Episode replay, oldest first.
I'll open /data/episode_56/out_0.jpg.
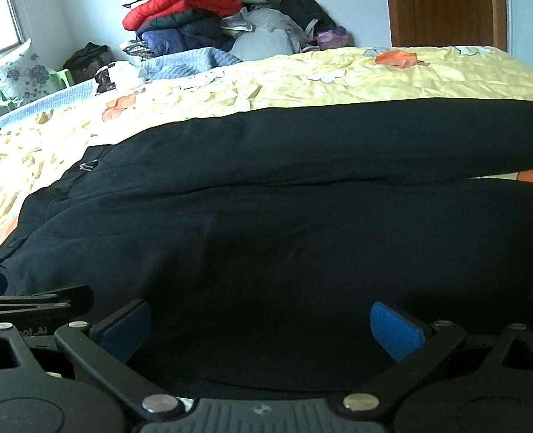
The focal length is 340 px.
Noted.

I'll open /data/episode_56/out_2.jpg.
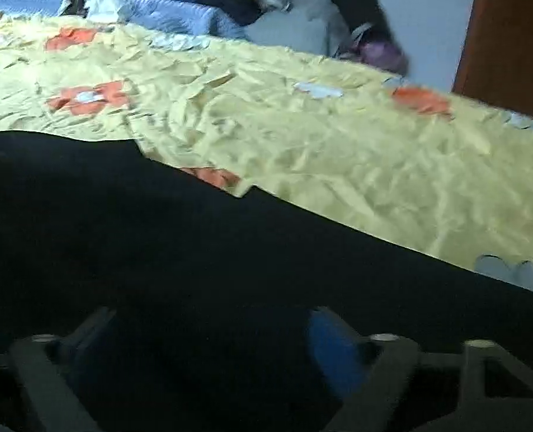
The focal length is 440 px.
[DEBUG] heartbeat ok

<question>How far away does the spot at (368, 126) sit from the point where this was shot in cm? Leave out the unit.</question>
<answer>44</answer>
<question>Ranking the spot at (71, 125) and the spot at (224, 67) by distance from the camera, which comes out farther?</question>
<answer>spot at (224, 67)</answer>
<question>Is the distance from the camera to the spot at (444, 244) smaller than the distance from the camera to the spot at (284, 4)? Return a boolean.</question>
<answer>True</answer>
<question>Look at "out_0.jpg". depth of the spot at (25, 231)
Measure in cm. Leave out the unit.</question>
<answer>32</answer>
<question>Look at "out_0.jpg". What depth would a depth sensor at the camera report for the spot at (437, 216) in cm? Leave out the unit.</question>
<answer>22</answer>
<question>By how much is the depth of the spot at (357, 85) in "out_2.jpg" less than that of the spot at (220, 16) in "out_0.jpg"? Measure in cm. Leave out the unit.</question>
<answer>117</answer>
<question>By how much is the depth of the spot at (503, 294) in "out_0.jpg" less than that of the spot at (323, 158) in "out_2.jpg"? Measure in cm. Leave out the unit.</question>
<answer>20</answer>
